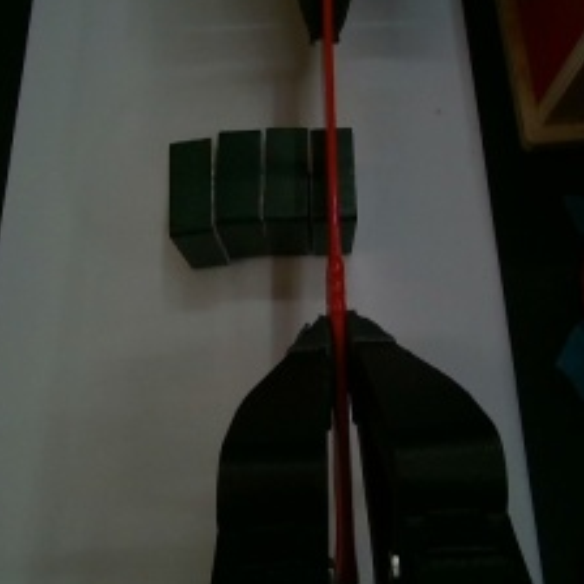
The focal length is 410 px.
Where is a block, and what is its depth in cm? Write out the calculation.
Location: (194, 230)
Edges: (169, 208), (213, 202)
Apparent size = sqrt((213 - 169)**2 + (208 - 202)**2) = 44 px
Actual size ~ 2.1 cm
Distance = focal length * actual size / apparent size = 410 * 2.1 / 44 = 19.6 cm
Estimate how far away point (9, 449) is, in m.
0.200
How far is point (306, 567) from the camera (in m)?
0.067
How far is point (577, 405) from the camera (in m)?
0.206
